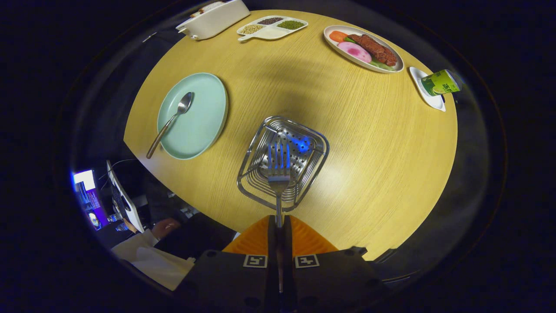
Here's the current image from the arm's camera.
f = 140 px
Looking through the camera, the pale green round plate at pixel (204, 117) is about 23.7cm away.
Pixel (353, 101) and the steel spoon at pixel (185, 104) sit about 33.4cm from each other.
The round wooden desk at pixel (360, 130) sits 20.8cm from the camera.
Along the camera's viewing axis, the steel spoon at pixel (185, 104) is 23.0cm out.
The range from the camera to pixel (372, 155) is 21.0cm.
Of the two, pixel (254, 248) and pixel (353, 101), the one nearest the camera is pixel (254, 248).
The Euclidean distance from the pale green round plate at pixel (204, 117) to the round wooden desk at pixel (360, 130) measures 28.8cm.
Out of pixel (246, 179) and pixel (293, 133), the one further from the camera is pixel (246, 179).
